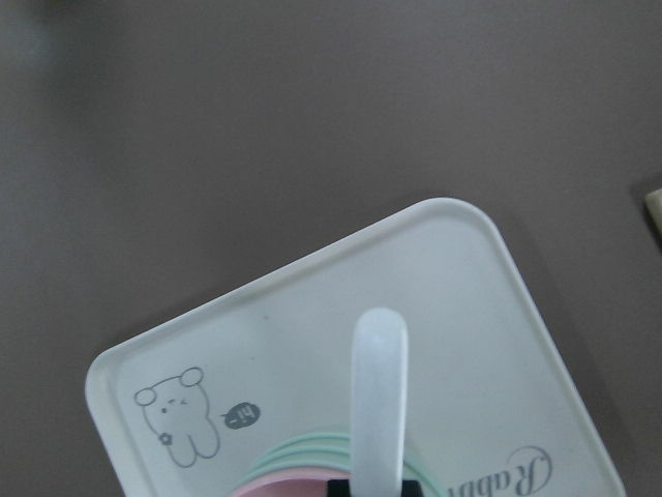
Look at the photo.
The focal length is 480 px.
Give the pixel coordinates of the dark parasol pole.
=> No dark parasol pole in view, so I can't say.
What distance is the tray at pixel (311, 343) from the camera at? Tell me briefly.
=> Somewhere near 308 millimetres.
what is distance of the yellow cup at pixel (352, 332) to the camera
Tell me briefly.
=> No yellow cup in view, so I can't say.
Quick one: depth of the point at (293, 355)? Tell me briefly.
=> About 311 millimetres from the camera.
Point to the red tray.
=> I'd need a view that shows the red tray, and this one doesn't.
